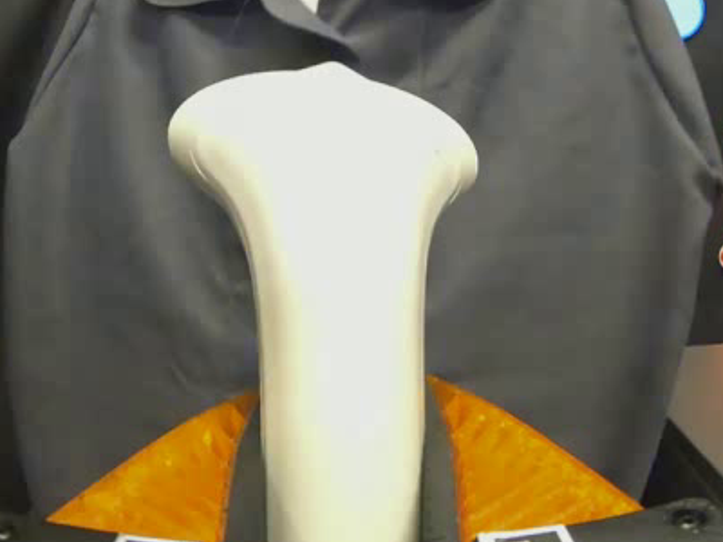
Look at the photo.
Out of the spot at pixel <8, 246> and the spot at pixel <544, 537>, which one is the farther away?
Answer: spot at pixel <8, 246>
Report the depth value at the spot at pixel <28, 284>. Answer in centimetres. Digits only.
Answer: 33.1
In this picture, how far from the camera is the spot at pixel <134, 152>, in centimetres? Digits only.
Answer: 34.2
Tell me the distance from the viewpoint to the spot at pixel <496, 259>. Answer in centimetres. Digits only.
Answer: 32.4
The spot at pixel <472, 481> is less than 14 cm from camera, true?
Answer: yes
